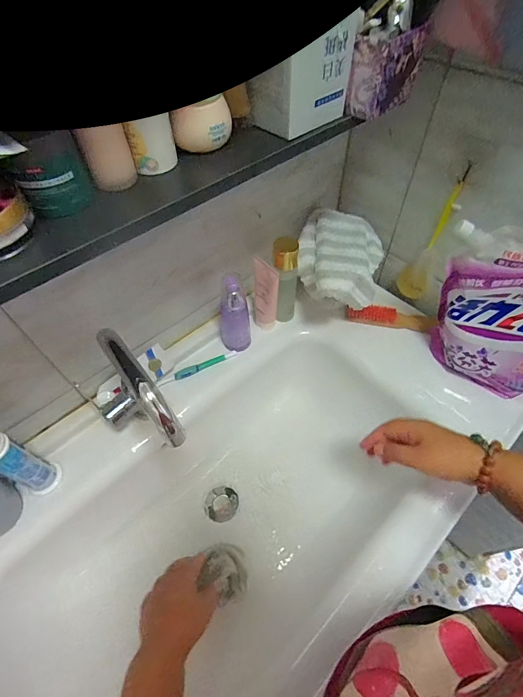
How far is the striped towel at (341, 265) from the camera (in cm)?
62.9
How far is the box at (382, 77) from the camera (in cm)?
39.4
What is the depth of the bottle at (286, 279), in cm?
61.6
